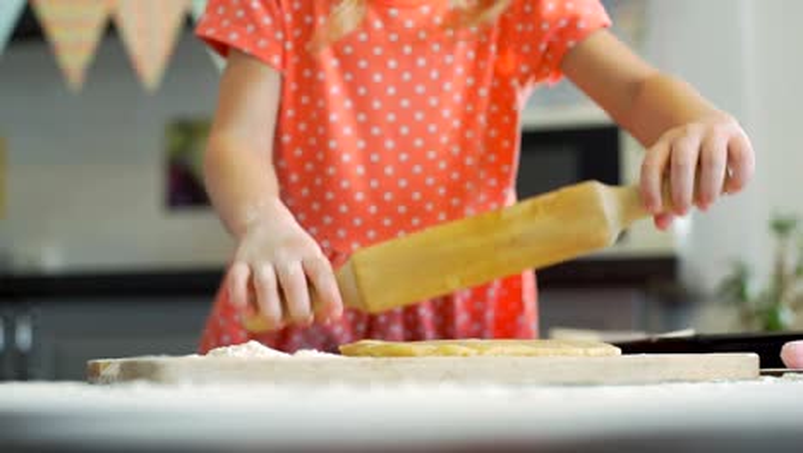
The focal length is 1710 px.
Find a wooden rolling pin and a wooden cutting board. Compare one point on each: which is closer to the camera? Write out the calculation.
Wooden rolling pin: at (484, 247), depth ~ 141.4 cm
Wooden cutting board: at (428, 369), depth ~ 121.9 cm
Comparison: 121.9 < 141.4
Closer to the camera: wooden cutting board
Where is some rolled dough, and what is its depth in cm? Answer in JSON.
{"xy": [481, 347], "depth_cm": 131.5}
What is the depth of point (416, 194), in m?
1.875
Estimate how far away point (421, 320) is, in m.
1.850
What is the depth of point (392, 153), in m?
1.896
